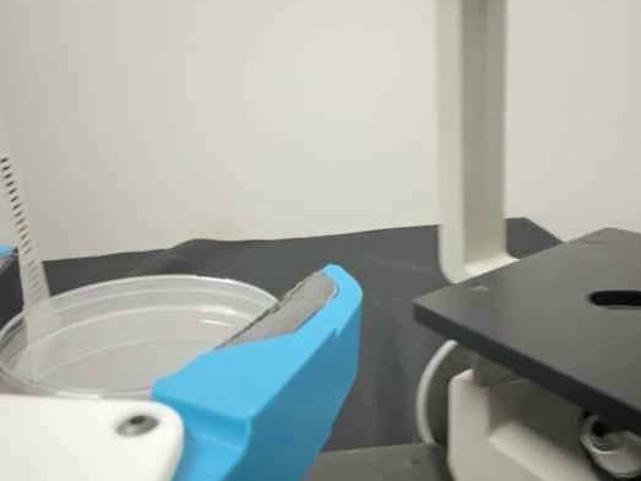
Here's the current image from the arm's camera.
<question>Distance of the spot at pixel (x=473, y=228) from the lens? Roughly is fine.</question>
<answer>About 32 centimeters from the camera.</answer>
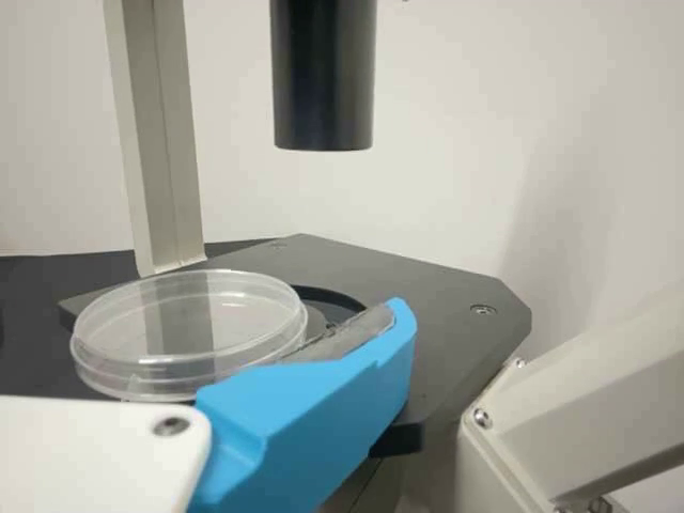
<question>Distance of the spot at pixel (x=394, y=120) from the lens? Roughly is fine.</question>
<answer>About 45 centimeters from the camera.</answer>
